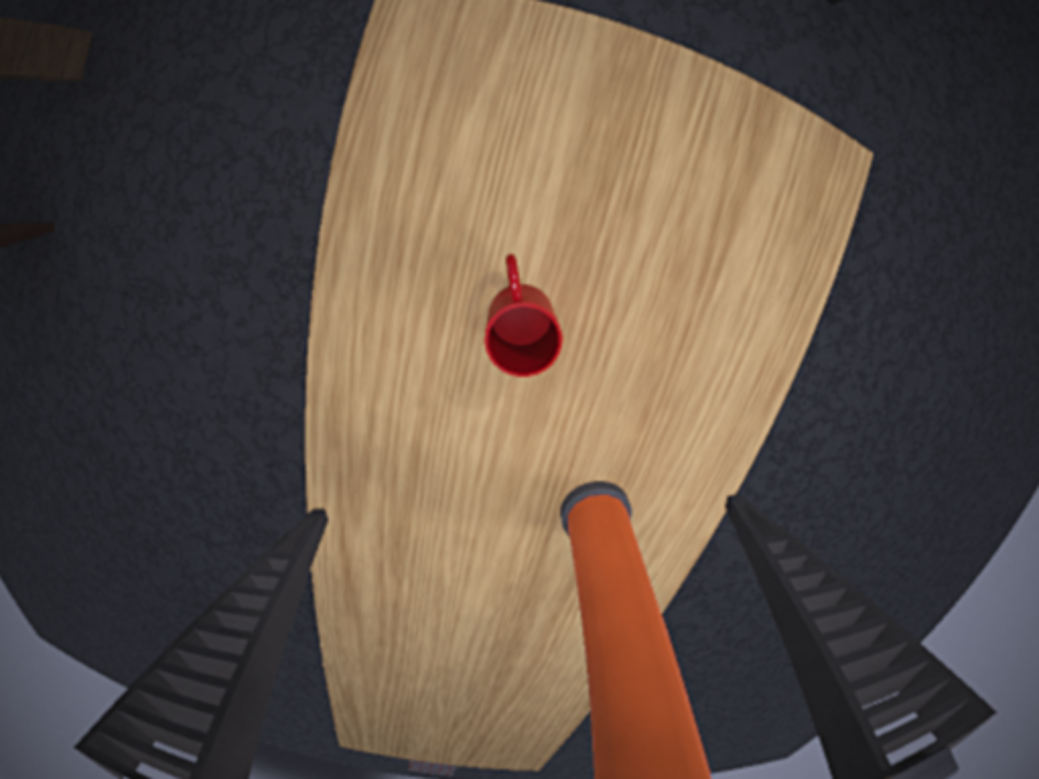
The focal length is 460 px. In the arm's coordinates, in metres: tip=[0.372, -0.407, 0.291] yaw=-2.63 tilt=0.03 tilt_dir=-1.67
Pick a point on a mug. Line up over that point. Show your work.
Mug: at (522, 327)
Going straight down, the gripper lands at: (513, 286)
Gap right in the picture ≈ 0.008 m
Gap up in the picture ≈ -0.057 m
Picture right, in the arm's axes = (cos(yaw), sin(yaw)) = (cos(-2.63), sin(-2.63)) = (-0.872, -0.490)
Picture up, in the arm's axes = (-sin(yaw), cos(yaw)) = (0.490, -0.872)
Move = gap right · picture right + gap up · picture up = 0.008 · (-0.872, -0.490) + (-0.057) · (0.490, -0.872) = (-0.035, 0.046) m
Target = tip + move = (0.372, -0.407) + (-0.035, 0.046) = (0.337, -0.361) m
Length of the move = √((-0.035)² + 0.046²) = 0.058 m
Lined up before moving (within 0.02 m)? 0.058 ≥ 0.02, so no
